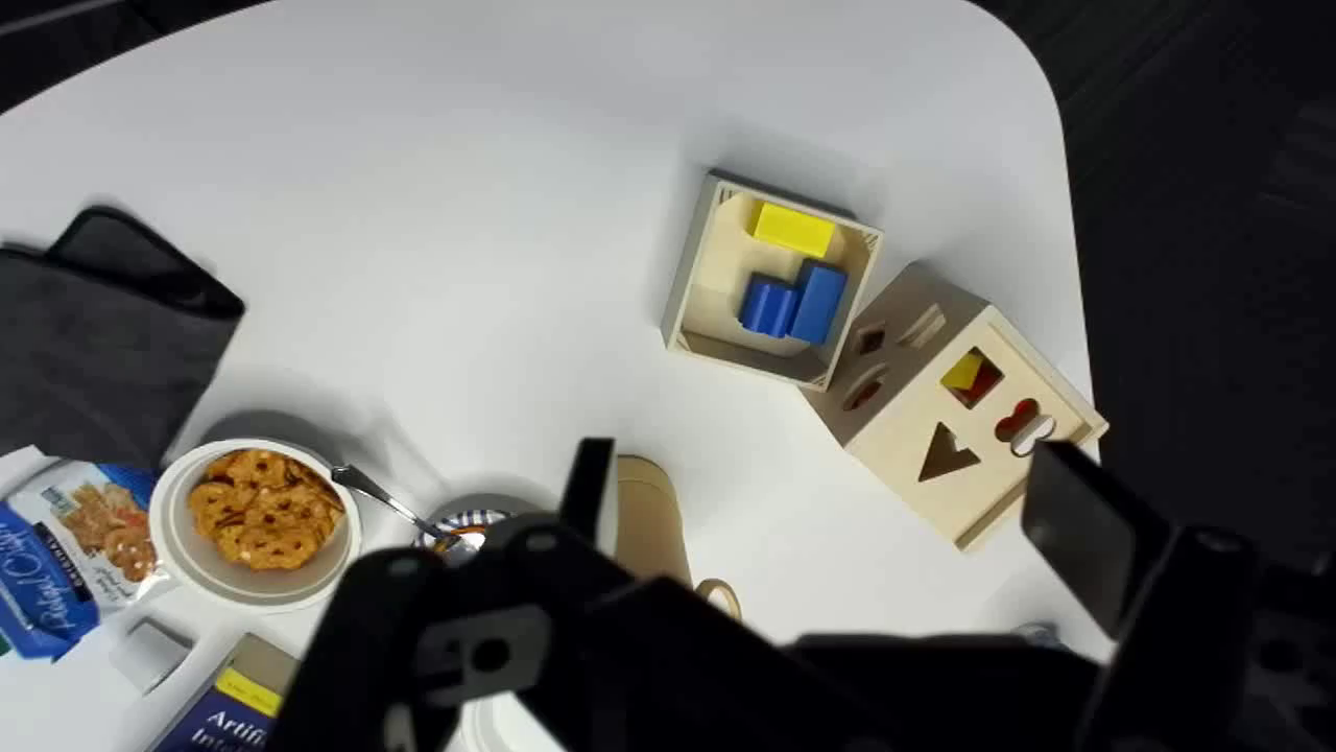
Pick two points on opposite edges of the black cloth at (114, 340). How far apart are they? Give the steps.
Real span ≈ 18.6 cm
Endpoints: (101, 461), (129, 217)
Span in the image = √((129 − 101)² + (461 − 217)²) = 246 px
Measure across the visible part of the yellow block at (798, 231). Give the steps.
Real span ≈ 6.1 cm
Endpoints: (755, 218), (830, 241)
Span in the image = √((830 − 755)² + (241 − 218)²) = 78 px
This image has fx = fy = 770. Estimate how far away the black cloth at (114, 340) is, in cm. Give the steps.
Distance from the camera = focal length × real span / span in the image = 770 × 18.6 / 246 = 58.2 cm
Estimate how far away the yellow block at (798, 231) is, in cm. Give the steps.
Distance from the camera = focal length × real span / span in the image = 770 × 6.1 / 78 = 60.2 cm
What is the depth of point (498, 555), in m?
0.115
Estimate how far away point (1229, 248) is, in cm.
159.8
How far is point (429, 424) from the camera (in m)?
0.644
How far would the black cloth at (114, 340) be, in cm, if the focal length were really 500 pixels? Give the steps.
Distance from the camera = focal length × real span / span in the image = 500 × 18.6 / 246 = 37.8 cm
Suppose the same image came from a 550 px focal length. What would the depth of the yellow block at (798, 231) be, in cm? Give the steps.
Distance from the camera = focal length × real span / span in the image = 550 × 6.1 / 78 = 43.0 cm
